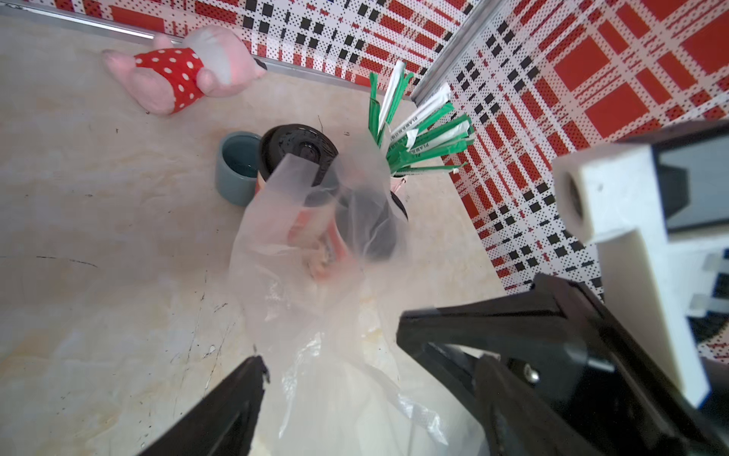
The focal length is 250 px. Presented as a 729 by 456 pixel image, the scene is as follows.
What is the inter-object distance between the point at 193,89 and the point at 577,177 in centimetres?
45.5

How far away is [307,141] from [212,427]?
9.07 inches

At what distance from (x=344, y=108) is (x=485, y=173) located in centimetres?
40.5

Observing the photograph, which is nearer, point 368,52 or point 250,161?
point 250,161

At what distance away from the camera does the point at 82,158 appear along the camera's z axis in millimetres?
306

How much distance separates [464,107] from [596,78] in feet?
0.941

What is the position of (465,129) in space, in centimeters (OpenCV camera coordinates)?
(14.5, -13.5, 38.4)

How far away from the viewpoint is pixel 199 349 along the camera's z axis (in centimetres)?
29.1

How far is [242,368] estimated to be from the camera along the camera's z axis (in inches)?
3.34

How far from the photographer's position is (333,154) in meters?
0.268

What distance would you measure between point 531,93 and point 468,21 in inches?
9.66

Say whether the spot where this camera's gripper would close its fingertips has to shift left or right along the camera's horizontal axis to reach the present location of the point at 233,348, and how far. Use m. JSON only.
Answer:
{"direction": "left", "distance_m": 0.162}

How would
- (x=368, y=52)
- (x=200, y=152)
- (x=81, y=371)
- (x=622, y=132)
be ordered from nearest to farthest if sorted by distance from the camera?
1. (x=81, y=371)
2. (x=200, y=152)
3. (x=622, y=132)
4. (x=368, y=52)

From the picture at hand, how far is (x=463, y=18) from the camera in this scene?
65.0 centimetres

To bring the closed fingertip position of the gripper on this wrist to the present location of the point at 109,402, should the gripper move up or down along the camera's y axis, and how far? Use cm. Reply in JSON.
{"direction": "down", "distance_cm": 10.6}

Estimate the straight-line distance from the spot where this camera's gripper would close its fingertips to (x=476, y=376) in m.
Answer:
0.041

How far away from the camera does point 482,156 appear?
0.697m

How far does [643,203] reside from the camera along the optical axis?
0.270 feet

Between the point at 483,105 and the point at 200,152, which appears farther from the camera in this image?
the point at 483,105

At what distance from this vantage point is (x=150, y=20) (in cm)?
44.3

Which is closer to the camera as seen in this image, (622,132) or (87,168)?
(87,168)

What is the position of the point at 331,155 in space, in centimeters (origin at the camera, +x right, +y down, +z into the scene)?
(-3.8, -6.8, 26.7)

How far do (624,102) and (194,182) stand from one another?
74.3 centimetres

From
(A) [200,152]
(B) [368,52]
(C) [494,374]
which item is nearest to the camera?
(C) [494,374]

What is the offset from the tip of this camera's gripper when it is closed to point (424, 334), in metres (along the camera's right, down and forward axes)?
(0.029, 0.003, 0.038)

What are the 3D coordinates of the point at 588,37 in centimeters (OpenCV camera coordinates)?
(43.1, -34.4, 49.9)

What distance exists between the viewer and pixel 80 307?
25.6 cm
